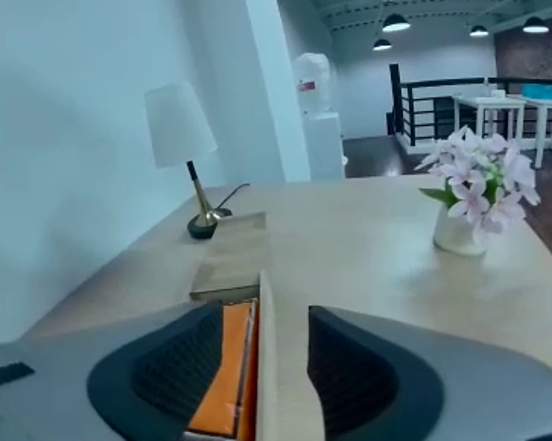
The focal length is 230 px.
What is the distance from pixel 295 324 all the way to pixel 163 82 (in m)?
0.880

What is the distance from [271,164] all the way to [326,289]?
0.853 m

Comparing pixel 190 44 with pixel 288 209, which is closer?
pixel 288 209

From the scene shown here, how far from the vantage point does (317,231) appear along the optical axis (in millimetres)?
515

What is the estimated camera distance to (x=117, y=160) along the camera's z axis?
0.587 meters

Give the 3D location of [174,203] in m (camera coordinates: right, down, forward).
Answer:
(-0.378, -0.060, 0.809)

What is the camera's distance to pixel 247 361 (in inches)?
8.40

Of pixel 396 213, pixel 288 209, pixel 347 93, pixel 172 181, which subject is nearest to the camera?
pixel 396 213

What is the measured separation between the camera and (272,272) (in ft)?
1.409

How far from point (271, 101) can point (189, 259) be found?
821 mm

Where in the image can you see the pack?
(225, 368)

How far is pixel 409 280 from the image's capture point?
0.338 meters

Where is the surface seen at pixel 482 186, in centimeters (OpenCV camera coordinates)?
(29.0, -4.1, 25.7)

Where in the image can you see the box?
(228, 251)

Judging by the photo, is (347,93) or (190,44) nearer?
(190,44)

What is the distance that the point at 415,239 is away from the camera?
16.12 inches

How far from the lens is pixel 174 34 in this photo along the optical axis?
0.707 m

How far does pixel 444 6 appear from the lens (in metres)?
2.828

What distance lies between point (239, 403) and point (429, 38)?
5855mm
